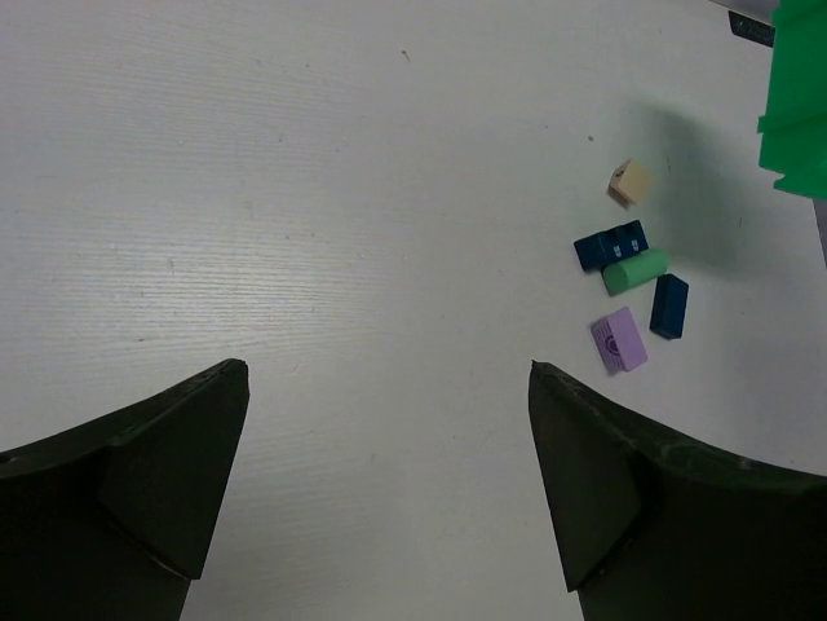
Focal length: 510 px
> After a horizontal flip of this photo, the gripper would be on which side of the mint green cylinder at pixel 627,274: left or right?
right
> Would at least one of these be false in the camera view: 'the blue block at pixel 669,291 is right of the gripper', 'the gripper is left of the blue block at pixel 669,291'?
no
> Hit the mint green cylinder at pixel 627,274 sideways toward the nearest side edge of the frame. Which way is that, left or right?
right
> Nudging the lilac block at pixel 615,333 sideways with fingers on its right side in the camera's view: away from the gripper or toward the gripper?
toward the gripper
